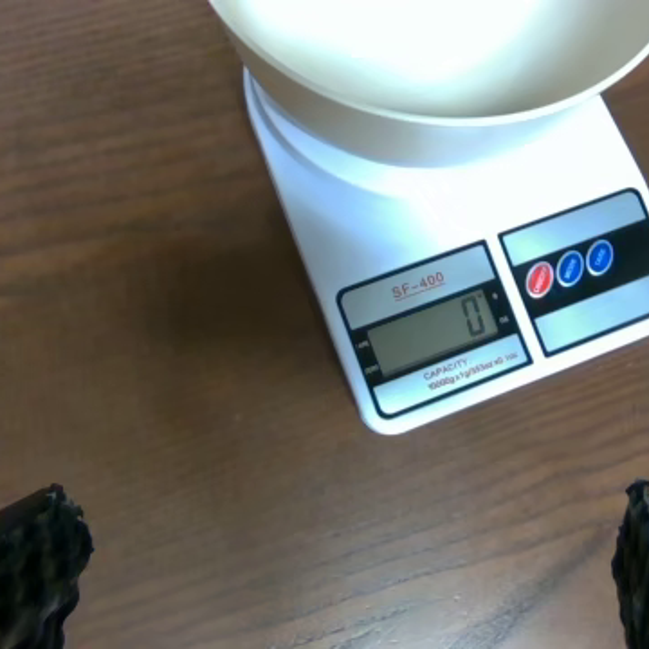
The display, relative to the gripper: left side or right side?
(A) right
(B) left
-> (A) right
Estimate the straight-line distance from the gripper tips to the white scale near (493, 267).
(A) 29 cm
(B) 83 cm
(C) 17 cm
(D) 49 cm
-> (C) 17 cm
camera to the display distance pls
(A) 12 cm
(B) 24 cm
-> (B) 24 cm
